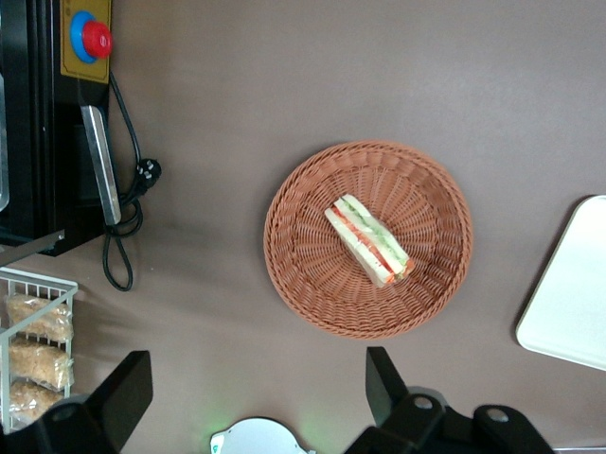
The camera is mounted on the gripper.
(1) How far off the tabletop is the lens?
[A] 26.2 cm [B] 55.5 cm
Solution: [B] 55.5 cm
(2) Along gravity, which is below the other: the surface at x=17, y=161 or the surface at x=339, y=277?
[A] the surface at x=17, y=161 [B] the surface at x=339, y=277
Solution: [B] the surface at x=339, y=277
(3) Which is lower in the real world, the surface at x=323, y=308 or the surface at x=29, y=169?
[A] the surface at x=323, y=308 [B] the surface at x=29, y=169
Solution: [A] the surface at x=323, y=308
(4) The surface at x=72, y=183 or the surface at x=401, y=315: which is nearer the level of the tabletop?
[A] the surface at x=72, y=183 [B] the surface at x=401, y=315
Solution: [B] the surface at x=401, y=315
